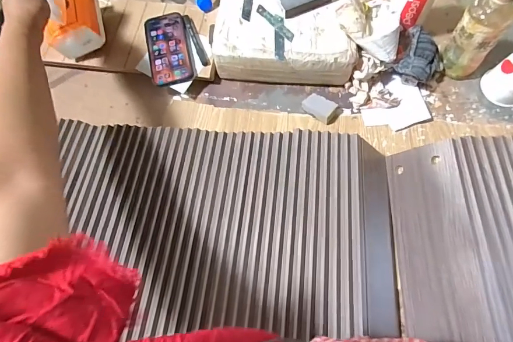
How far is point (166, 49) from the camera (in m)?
0.68
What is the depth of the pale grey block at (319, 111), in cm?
64.0
